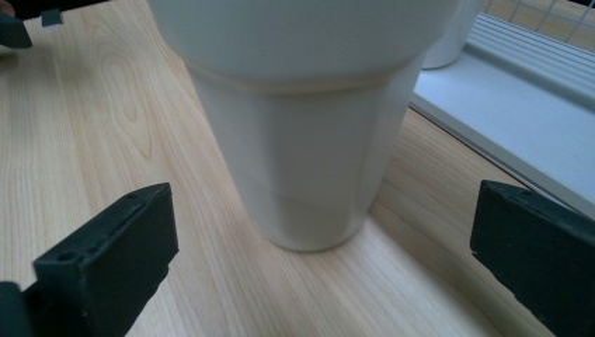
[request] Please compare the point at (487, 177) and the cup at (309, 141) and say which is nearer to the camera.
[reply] the cup at (309, 141)
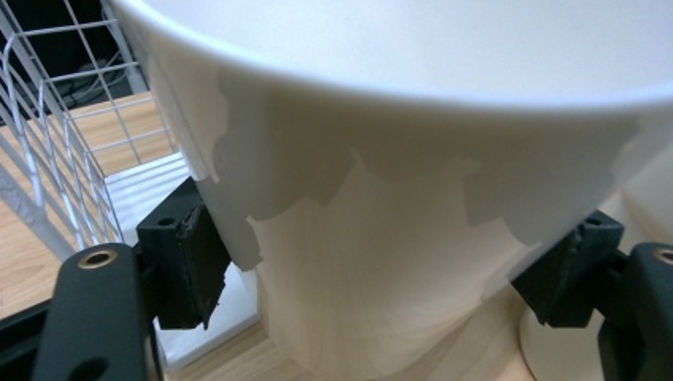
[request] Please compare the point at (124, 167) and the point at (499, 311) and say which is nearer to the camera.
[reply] the point at (499, 311)
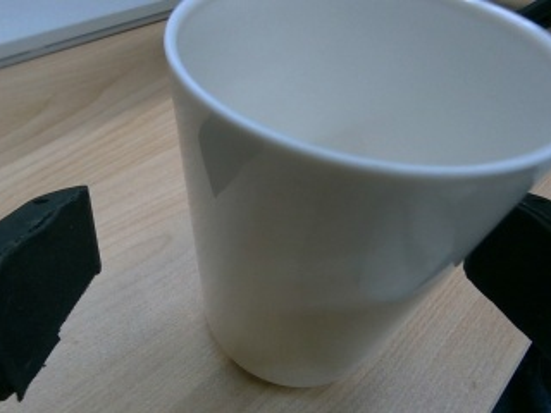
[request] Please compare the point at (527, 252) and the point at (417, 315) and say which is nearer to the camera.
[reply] the point at (527, 252)
